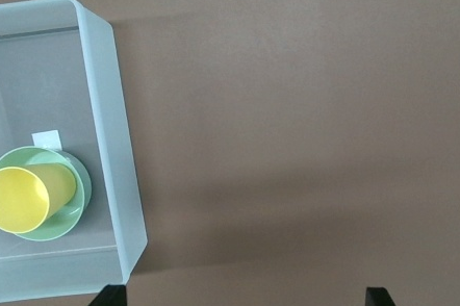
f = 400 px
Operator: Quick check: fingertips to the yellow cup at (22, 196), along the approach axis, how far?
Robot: 287 millimetres more.
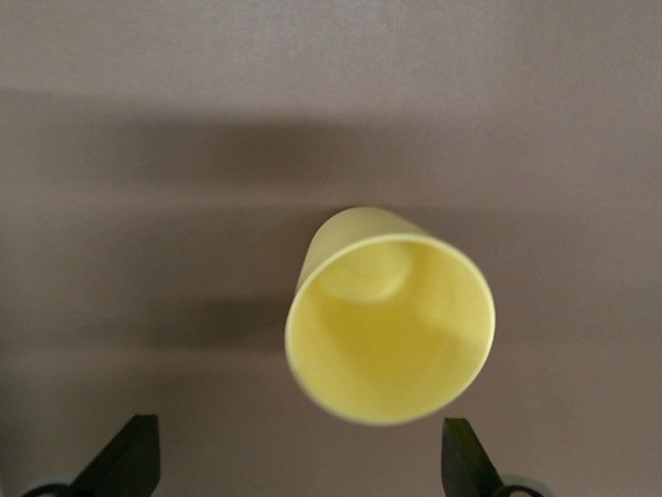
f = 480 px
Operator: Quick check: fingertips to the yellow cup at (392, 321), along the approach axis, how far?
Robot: 80 millimetres more.
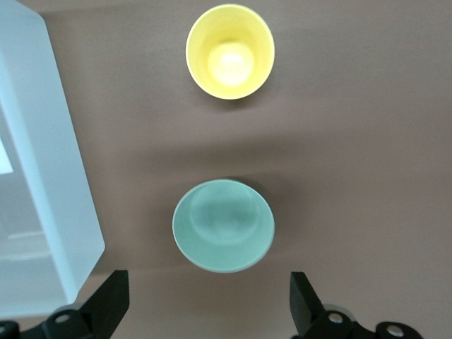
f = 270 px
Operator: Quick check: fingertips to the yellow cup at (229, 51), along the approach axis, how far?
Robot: 161 millimetres more.
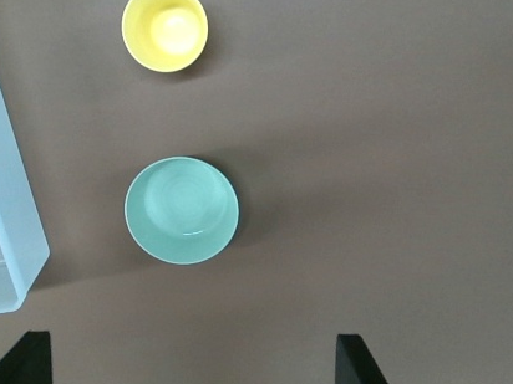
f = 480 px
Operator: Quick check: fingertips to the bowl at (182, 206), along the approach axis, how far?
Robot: 388 millimetres more.
